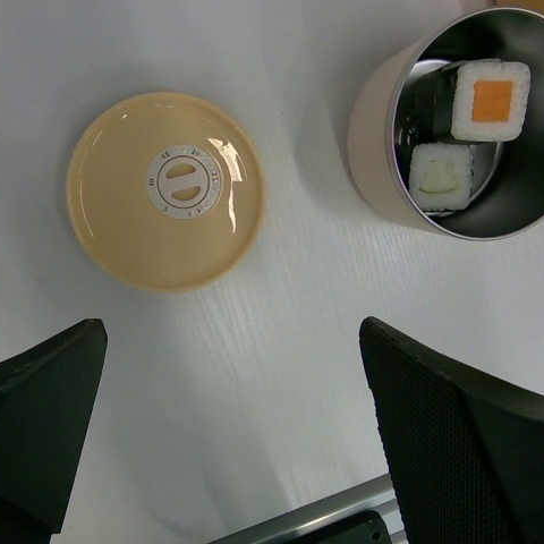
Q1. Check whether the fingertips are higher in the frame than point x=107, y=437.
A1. Yes

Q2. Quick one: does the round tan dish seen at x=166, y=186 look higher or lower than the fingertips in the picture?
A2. Higher

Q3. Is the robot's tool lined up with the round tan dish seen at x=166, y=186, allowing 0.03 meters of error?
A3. No

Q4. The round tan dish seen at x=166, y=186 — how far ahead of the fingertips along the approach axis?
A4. 12.4 centimeters

